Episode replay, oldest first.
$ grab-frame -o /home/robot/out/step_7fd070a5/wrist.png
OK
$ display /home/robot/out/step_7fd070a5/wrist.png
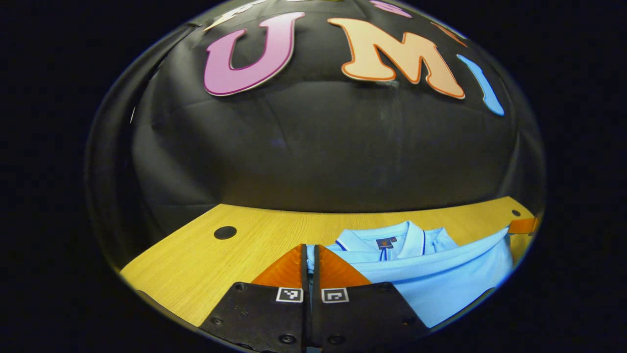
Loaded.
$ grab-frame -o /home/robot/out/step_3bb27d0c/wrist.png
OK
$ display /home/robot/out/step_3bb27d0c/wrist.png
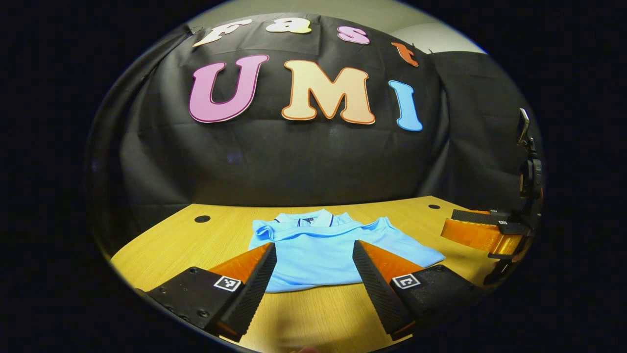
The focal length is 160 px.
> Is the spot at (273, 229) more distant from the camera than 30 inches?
no
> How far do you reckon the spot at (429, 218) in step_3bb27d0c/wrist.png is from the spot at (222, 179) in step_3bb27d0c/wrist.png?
26.5 inches
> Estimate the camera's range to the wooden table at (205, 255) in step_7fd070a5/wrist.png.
7.2 inches
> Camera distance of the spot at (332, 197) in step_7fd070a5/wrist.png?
13.2 inches
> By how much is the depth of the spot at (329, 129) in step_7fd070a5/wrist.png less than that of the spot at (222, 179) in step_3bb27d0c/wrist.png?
7.1 inches
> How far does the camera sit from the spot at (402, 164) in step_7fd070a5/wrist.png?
11.3 inches
